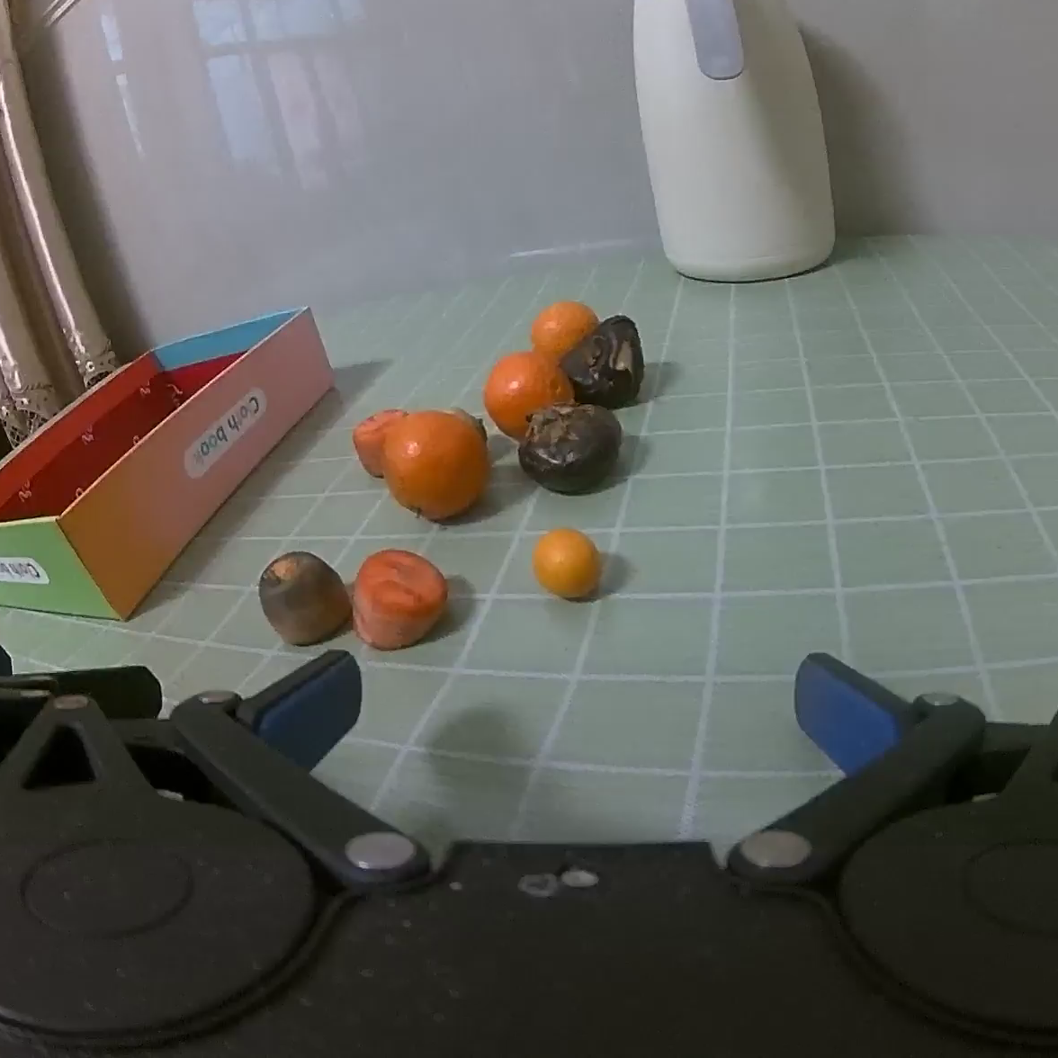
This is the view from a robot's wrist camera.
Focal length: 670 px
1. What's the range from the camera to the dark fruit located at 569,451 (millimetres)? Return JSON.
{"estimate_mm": 252}
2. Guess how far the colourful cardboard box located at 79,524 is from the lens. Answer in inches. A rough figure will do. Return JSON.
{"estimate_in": 9}
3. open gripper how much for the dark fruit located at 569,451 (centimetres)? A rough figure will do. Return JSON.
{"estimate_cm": 4}
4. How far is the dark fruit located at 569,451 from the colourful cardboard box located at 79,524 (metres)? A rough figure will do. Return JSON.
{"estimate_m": 0.21}
